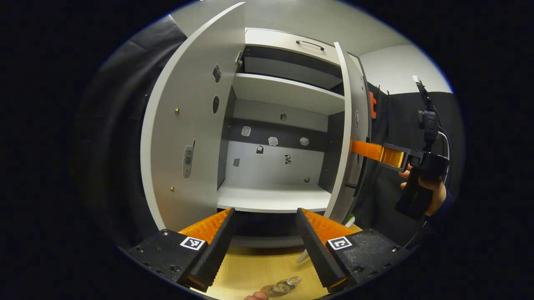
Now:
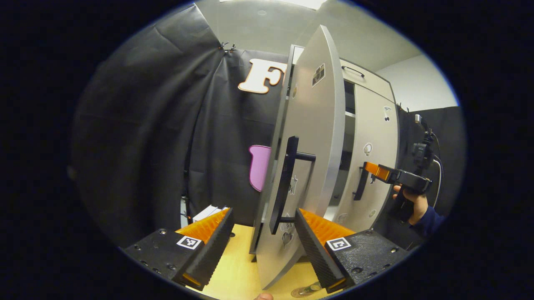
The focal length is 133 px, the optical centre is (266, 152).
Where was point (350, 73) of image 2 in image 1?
[306, 47]
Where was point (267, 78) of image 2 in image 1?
hidden
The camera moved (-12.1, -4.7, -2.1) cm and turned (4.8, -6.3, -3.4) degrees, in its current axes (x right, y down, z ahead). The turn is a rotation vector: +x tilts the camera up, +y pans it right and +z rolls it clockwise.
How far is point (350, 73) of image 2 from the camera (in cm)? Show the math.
In image 1: (306, 47)
Lens distortion: too large to triangulate
Estimated depth ~ 35.6 cm
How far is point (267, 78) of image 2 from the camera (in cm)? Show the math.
In image 1: hidden, so can't triangulate
Estimated depth ~ 63.0 cm
